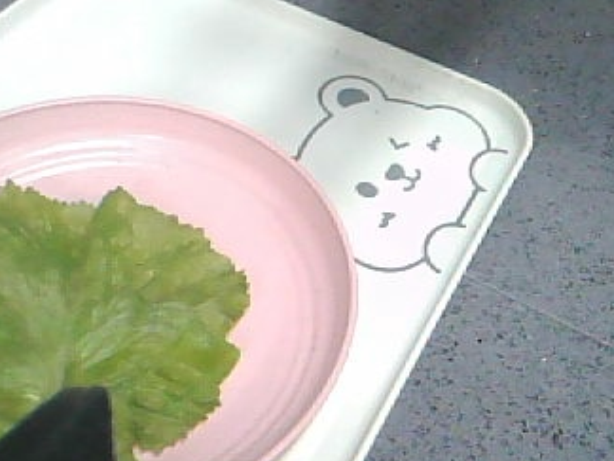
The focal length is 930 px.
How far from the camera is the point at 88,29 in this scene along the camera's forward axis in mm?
480

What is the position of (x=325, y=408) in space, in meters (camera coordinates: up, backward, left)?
(-0.067, -0.356, -0.007)

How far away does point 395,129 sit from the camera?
45.4 cm

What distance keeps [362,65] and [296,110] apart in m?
0.050

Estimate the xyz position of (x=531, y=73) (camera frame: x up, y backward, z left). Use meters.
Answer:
(0.084, -0.489, -0.120)

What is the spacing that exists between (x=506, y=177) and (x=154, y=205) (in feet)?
0.536

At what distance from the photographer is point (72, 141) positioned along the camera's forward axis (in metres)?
0.414

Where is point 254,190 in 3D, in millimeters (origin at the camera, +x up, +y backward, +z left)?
(17, -407, 22)

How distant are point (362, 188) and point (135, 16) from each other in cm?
15.8

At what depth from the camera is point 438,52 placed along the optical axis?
1.627ft

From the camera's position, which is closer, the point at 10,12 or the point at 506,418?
the point at 506,418

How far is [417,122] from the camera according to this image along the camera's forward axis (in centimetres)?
45.8

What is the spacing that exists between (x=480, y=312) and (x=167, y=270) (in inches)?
5.15

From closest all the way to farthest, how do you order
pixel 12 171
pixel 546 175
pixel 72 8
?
pixel 12 171 < pixel 546 175 < pixel 72 8

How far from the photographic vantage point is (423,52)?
49.5cm

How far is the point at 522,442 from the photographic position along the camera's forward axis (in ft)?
1.169

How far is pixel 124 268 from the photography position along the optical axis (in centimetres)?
36.8

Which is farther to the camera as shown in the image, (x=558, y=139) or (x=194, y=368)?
(x=558, y=139)

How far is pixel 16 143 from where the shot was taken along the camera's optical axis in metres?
0.406

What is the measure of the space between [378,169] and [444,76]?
0.068 m

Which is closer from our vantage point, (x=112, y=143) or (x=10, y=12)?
(x=112, y=143)

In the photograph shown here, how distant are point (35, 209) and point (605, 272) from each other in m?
0.243

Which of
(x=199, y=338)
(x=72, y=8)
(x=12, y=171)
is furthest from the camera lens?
(x=72, y=8)
